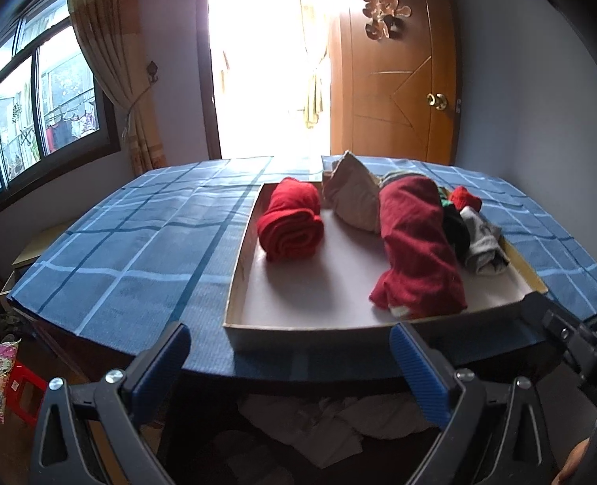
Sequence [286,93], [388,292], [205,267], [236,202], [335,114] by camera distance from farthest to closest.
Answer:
[286,93] > [335,114] > [236,202] > [205,267] > [388,292]

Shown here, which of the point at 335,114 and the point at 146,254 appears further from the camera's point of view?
the point at 335,114

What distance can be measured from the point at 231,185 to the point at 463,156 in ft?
3.011

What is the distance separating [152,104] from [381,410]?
4.537 feet

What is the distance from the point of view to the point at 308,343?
0.461 feet

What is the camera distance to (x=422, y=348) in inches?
3.19

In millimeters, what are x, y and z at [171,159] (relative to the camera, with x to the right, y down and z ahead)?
(-675, -456, 1117)

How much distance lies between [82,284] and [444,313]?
0.365m

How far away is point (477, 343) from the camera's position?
13.3 centimetres

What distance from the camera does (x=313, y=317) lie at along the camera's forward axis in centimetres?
17.2

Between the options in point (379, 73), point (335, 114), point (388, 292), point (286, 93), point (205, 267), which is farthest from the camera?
point (286, 93)

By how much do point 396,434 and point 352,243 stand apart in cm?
21.9

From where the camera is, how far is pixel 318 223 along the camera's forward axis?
0.723ft

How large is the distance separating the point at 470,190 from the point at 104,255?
665 millimetres

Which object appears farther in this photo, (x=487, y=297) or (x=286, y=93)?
(x=286, y=93)

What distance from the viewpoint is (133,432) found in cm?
3.5

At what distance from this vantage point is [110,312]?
169mm

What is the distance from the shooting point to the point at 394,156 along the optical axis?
3.521ft

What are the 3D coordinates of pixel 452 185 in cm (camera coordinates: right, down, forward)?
(33.0, -12.7, 43.2)

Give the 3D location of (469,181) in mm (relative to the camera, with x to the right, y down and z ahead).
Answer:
(414, -154, 467)

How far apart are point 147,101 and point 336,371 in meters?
1.321

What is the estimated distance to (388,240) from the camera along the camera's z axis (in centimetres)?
18.2

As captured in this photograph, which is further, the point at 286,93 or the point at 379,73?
the point at 286,93
